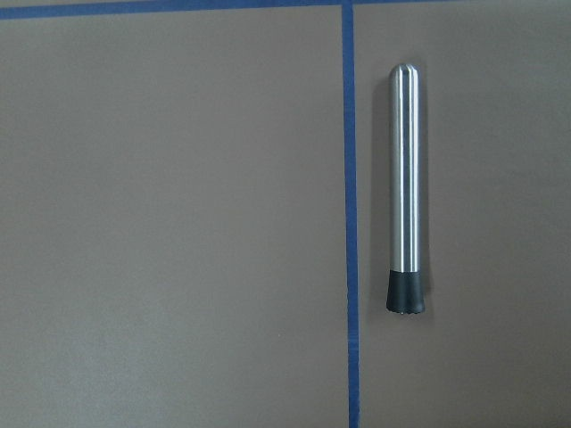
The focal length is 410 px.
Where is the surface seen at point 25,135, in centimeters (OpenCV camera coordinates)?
(-22.9, -7.1, 36.4)

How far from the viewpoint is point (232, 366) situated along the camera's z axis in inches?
15.04

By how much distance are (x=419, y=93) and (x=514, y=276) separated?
0.603ft

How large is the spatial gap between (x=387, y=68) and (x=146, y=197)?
0.24m

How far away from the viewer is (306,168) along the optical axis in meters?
0.36

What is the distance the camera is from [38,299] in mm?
379

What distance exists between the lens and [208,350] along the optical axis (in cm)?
38.1

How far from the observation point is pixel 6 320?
0.38 m

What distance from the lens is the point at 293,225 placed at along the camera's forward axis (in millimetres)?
368

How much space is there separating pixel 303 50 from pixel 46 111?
0.23m

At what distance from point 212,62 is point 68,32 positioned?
0.13 metres

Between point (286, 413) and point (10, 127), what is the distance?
358 mm

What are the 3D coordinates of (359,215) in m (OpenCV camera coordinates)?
(0.065, -0.001, 0.367)

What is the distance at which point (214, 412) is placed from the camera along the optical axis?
386mm

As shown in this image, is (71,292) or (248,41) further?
(71,292)

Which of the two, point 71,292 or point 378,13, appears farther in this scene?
point 71,292

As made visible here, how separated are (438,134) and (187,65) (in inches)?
8.81

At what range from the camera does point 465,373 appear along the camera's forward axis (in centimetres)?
38.0

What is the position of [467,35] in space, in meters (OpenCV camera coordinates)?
(0.153, -0.153, 0.350)

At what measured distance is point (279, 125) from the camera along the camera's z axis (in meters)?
0.36
